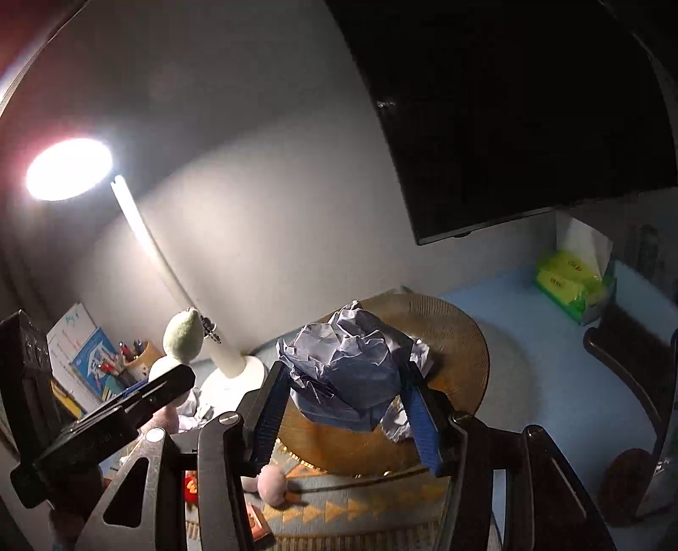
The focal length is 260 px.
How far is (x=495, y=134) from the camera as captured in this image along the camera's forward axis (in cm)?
21.9

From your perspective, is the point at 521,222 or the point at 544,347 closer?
the point at 544,347

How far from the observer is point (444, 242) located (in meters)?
0.408

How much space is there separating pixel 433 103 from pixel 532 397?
356mm

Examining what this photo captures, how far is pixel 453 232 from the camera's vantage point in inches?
11.40

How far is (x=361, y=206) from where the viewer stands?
379 mm

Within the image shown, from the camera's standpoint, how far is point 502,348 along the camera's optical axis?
318 mm

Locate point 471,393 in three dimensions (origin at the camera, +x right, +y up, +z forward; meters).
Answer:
(0.129, -0.093, 0.225)

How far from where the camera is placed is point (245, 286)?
0.443 meters

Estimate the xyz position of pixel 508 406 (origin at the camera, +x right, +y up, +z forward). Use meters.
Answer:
(0.197, -0.126, 0.246)

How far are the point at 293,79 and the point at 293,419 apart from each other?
46.6cm

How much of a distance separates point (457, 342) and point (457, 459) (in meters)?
0.267

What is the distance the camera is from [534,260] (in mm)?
421

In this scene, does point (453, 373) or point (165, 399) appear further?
point (453, 373)

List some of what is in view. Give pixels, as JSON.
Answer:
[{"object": "dark monitor", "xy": [529, 106]}]

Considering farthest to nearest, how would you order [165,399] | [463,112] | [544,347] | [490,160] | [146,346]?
[146,346], [544,347], [490,160], [463,112], [165,399]

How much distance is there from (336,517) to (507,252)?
0.500 meters

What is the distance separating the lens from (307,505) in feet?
0.753
